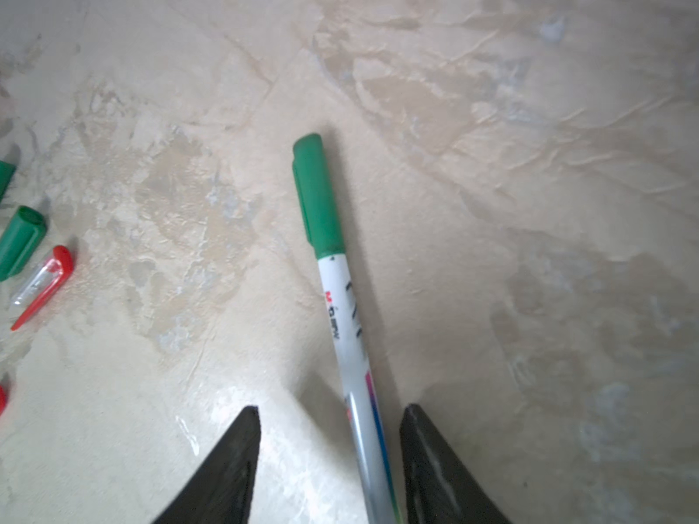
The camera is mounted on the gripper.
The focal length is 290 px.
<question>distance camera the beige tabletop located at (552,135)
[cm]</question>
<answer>About 9.6 cm.</answer>
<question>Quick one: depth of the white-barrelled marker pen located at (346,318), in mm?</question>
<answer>About 101 mm.</answer>
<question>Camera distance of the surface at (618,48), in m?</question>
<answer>About 0.094 m.</answer>
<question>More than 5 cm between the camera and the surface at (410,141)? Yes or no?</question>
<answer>Yes.</answer>
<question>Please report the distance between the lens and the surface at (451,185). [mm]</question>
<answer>About 102 mm.</answer>
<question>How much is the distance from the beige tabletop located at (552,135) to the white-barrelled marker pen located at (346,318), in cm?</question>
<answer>About 8.5 cm.</answer>
